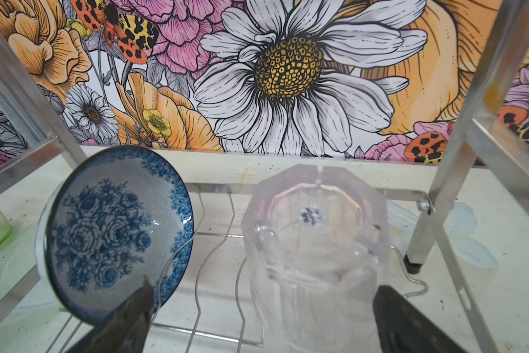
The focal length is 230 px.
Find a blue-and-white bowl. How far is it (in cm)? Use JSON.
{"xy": [113, 235], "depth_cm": 19.6}
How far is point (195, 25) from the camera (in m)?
0.332
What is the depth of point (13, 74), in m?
0.167
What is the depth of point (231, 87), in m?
0.374
